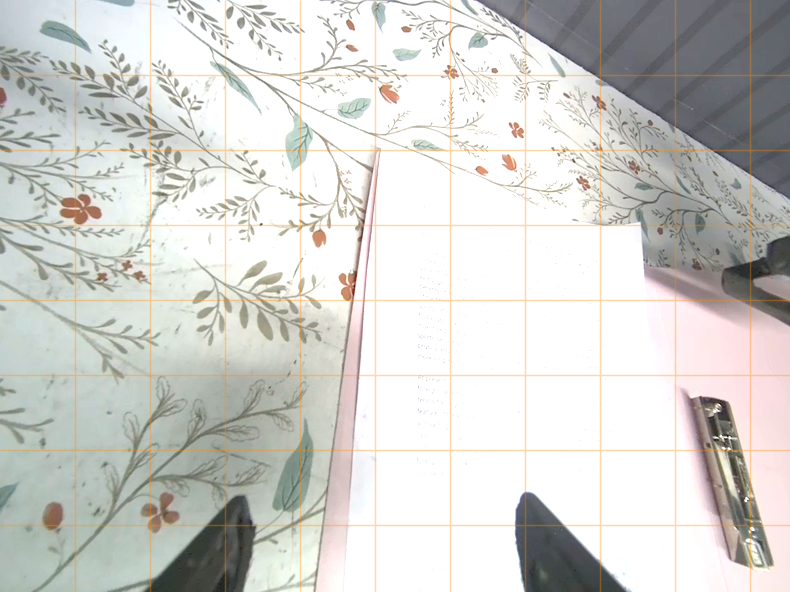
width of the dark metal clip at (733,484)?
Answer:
2.5 cm
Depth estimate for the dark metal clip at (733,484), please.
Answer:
23.2 cm
